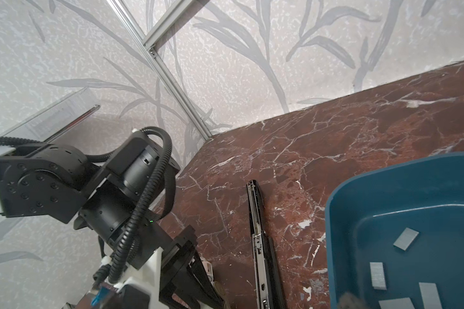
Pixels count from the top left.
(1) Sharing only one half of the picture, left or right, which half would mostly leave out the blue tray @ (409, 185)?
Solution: Left
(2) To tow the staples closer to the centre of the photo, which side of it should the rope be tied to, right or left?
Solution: Left
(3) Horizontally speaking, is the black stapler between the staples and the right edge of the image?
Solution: No
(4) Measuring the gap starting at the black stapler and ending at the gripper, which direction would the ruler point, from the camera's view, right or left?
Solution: Left
